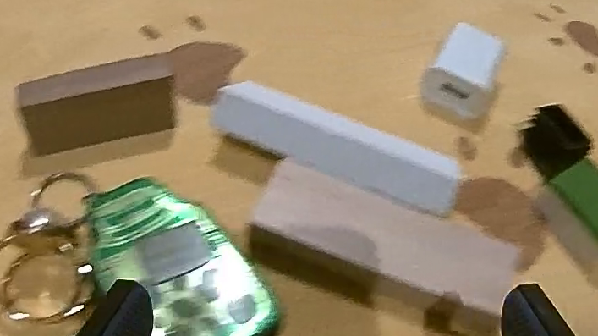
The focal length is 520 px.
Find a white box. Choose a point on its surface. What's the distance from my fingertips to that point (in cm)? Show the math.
Where the fingertips would meet: pixel (324, 283), depth: about 13.1 cm
White box: pixel (461, 79), depth: about 22.1 cm
Ahead = object depth - fingertip depth = 22.1 - 13.1 = 9.0 cm
Right of the fingertips: about 5.9 cm
Down from the fingertips: about -6.5 cm
Total distance = sqrt(ahead^2 + right^2 + down^2) = sqrt(9.0^2 + 5.9^2 + (-6.5)^2) = 12.6 cm
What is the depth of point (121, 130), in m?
0.19
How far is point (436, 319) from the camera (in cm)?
16.4
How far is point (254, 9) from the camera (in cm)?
26.3
